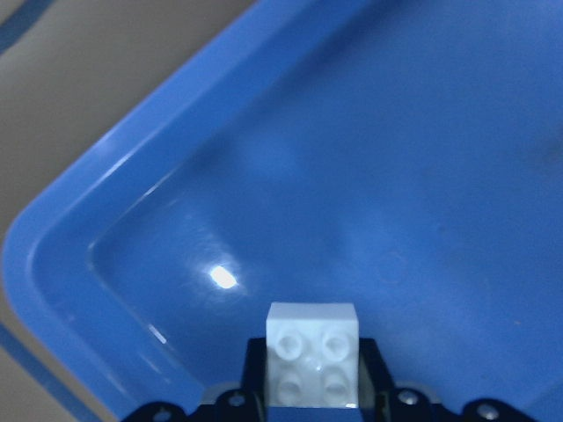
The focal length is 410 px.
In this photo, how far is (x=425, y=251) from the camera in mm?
190

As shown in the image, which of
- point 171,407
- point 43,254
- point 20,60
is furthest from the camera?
point 43,254

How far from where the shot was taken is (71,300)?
193 mm

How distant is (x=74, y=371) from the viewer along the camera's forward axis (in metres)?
0.197

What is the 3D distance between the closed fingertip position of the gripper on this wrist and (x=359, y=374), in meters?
0.021

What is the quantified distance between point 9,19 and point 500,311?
25.1 centimetres

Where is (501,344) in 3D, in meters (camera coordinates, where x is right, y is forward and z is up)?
(0.107, 0.201, -0.066)

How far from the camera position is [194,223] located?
0.185m

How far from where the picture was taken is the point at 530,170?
0.182 m

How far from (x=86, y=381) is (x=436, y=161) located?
197mm

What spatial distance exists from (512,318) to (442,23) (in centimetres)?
14.1

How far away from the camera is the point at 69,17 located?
0.162 m

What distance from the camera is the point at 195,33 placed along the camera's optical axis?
0.167 metres

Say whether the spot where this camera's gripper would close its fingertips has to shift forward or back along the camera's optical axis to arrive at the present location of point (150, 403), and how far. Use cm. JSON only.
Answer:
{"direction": "back", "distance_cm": 5.3}

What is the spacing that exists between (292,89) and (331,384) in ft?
0.386

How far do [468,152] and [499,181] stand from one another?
0.020 m

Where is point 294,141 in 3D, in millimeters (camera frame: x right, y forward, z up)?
(4, 177, 30)

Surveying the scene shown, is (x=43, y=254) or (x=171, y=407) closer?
(x=171, y=407)

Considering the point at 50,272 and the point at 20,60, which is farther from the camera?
the point at 50,272

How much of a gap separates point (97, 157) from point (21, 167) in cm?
3.3

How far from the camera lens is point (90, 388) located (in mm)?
198

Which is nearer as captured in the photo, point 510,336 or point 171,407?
point 171,407

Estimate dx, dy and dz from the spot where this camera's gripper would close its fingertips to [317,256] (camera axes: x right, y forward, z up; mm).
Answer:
(3, 29, 37)

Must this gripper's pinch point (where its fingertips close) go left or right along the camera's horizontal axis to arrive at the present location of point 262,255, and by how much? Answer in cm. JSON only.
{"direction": "left", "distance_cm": 2.2}

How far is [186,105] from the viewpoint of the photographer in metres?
0.173

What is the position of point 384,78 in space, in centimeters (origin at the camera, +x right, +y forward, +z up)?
(4.2, 17.2, 5.6)

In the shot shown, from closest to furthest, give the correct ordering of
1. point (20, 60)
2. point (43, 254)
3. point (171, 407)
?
point (171, 407), point (20, 60), point (43, 254)
